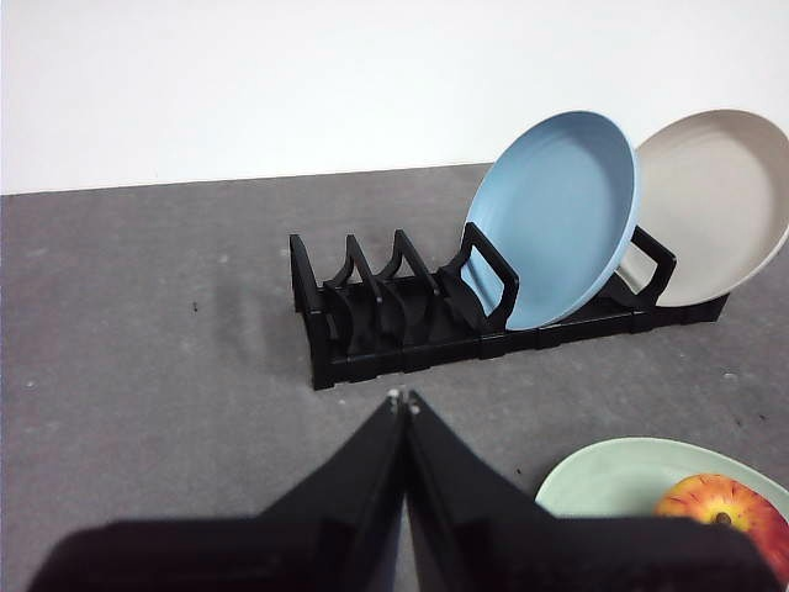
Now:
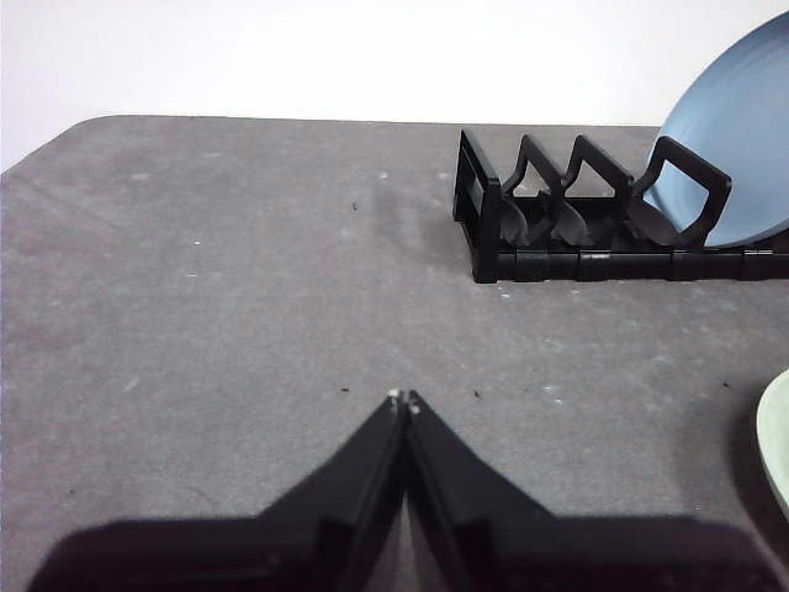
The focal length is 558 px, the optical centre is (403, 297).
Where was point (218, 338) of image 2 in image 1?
[62, 509]
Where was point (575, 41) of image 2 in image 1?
[399, 94]
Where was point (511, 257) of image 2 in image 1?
[343, 362]
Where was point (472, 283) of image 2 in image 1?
[312, 391]
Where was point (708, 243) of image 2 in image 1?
[508, 327]
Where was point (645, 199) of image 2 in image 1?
[461, 274]
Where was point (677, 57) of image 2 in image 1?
[492, 102]
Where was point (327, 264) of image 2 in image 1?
[169, 391]
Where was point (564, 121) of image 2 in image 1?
[401, 164]
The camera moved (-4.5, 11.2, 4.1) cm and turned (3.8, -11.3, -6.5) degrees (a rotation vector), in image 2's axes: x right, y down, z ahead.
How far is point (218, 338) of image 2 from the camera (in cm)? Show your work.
Same point in image 1: (62, 509)
Lens distortion: small
With the camera's turn undone = (62, 509) rotated by (-3.8, 11.3, 6.5) degrees = (171, 498)
Disparity in y = 498 - 338 = 160 px
Pixels from centre = 498 - 297 = 201 px
Depth = (focal length * move down - pixels from centre * move ahead) / disparity = (558 * 11.2 - 201 * 4.1) / 160 = (6249.6 - 824.1) / 160 = 5425.5 / 160 = 33.9 cm
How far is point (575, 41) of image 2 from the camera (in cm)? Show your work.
Same point in image 1: (399, 94)
Lens distortion: small
With the camera's turn undone = (399, 94) rotated by (-3.8, 11.3, 6.5) degrees = (530, 138)
Disparity in y = 138 - 41 = 97 px
Pixels from centre = 138 - 297 = -159 px
Depth = (focal length * move down - pixels from centre * move ahead) / disparity = (558 * 11.2 - (-159) * 4.1) / 97 = (6249.6 - (-651.9)) / 97 = 6901.5 / 97 = 71.1 cm
